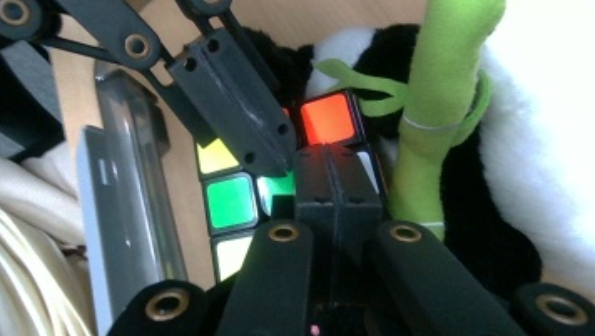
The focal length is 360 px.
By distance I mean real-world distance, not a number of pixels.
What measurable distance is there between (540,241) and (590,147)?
3.4cm

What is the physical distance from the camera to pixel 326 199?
0.075 meters

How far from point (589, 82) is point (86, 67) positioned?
311mm

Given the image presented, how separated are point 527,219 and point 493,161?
0.022 metres

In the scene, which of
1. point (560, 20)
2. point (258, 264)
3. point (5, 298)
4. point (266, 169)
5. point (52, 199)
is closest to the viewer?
point (258, 264)

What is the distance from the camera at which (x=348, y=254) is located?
0.078m

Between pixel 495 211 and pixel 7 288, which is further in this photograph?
pixel 7 288

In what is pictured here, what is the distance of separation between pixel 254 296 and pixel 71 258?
0.320m

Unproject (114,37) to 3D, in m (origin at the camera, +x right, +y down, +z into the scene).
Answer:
(-0.043, -0.031, 0.084)

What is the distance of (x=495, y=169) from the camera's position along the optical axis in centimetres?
12.3

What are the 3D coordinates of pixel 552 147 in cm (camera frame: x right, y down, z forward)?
(7.7, -0.6, 11.2)

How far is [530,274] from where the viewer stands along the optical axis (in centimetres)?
12.4

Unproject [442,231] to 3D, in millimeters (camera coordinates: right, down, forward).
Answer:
(43, 19, 111)

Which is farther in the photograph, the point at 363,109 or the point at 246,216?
the point at 363,109

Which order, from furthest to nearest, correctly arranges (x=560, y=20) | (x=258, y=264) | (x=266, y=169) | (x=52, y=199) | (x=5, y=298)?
1. (x=52, y=199)
2. (x=5, y=298)
3. (x=560, y=20)
4. (x=266, y=169)
5. (x=258, y=264)

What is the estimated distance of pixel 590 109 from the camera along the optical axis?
0.350ft

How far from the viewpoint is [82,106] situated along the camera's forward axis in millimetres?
269

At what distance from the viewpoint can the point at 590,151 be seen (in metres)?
0.108

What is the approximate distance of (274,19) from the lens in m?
0.271

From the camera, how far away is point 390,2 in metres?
0.266

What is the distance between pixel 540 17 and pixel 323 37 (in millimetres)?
165

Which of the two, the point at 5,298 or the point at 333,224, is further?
the point at 5,298
